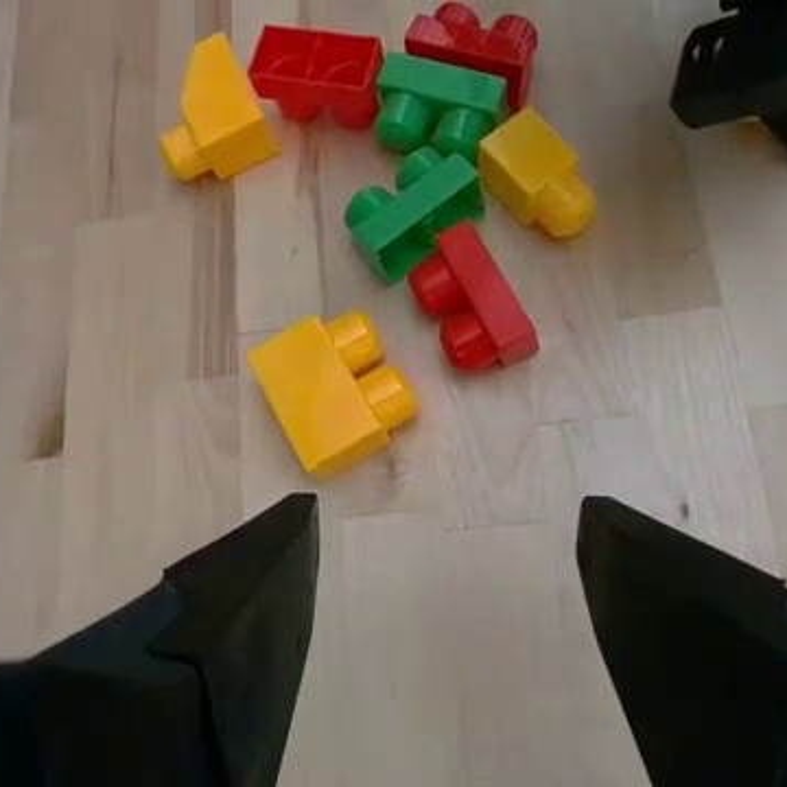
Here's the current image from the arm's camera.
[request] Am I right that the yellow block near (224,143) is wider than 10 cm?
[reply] Nope
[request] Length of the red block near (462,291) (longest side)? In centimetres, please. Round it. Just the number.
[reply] 6
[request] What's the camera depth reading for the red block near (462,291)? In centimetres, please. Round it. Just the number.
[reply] 32
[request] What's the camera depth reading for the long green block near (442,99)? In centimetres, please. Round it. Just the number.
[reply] 34
